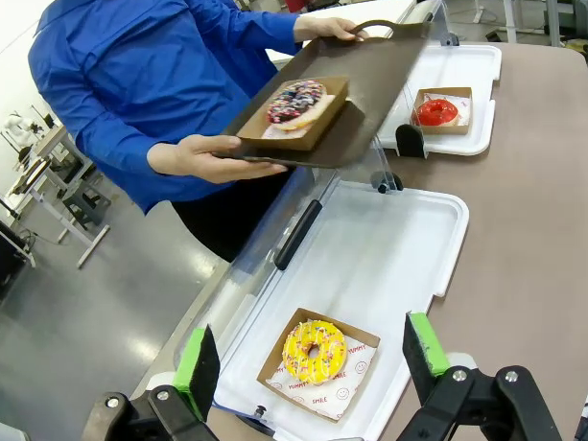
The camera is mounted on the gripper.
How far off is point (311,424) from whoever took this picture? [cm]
About 42.1 cm.
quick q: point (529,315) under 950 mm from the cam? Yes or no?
Yes.
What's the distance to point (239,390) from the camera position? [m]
About 0.493 m.
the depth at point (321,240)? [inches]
About 24.6 in.
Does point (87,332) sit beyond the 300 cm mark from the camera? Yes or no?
No.
